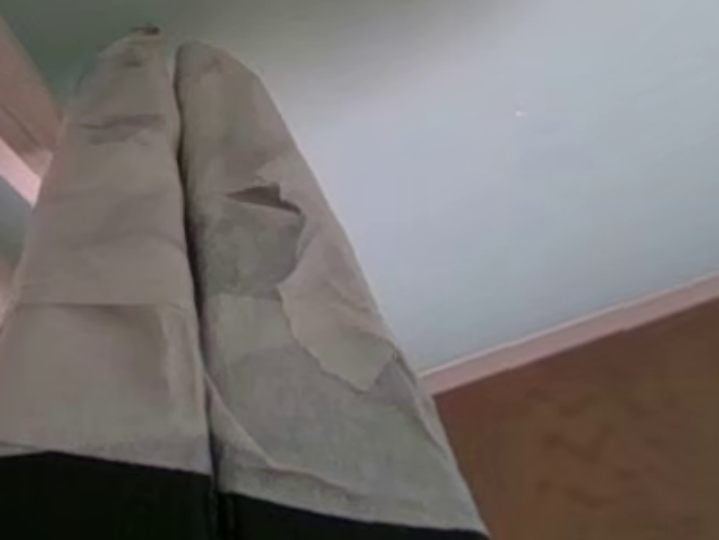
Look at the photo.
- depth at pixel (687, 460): 90.6 centimeters
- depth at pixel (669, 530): 89.8 centimeters
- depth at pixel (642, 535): 89.5 centimeters
